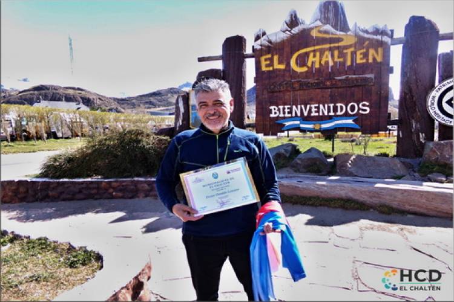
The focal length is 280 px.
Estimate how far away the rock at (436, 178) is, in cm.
442.6
